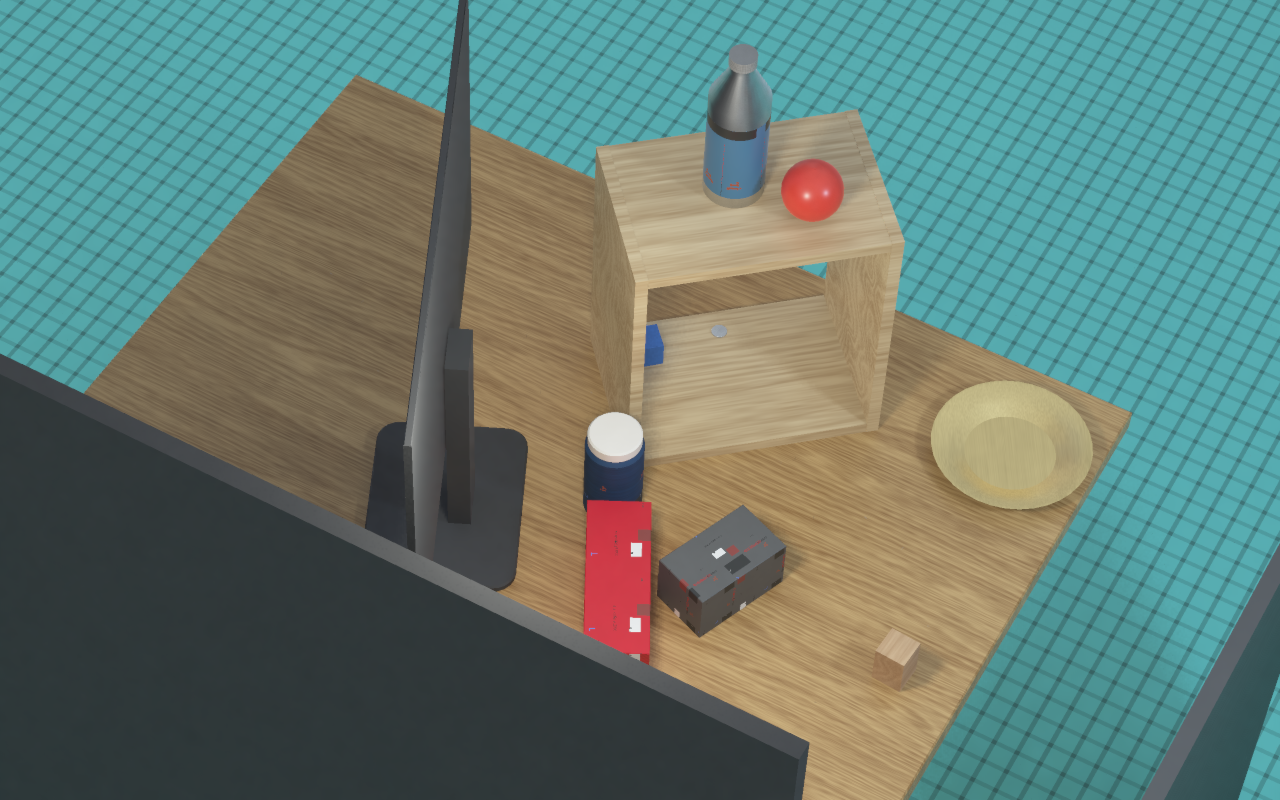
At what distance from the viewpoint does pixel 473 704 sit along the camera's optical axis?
9.967 feet

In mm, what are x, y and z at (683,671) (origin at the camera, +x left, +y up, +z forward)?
(-46, -290, 3531)

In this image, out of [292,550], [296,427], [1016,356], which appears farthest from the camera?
[1016,356]

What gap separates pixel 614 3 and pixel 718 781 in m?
2.367

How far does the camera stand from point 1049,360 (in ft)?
15.310

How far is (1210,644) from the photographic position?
14.351ft

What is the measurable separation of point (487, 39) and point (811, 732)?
1825 mm

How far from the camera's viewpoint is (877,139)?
4.919 m

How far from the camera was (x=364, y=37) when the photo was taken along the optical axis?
5.017 metres

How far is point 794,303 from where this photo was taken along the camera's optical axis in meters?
3.836

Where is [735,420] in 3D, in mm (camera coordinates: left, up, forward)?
(-108, -23, 3727)

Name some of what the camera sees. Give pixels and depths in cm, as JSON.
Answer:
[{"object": "box", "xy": [618, 575], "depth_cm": 351.9}, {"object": "block", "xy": [895, 660], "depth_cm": 348.8}]

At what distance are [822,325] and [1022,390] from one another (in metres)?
0.243

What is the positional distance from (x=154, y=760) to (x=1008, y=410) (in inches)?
40.88

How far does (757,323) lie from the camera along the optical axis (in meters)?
3.816

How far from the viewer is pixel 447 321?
3.445 metres

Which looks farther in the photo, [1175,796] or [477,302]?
[477,302]

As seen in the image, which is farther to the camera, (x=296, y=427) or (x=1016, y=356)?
(x=1016, y=356)
